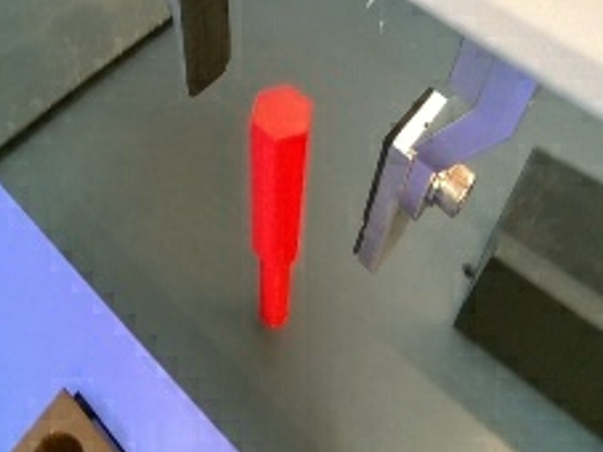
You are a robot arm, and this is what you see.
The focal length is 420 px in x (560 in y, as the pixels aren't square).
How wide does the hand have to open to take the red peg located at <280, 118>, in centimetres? 1.8 centimetres
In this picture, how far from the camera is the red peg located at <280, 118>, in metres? 0.140 metres
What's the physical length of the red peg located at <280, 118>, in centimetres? 9.6 centimetres
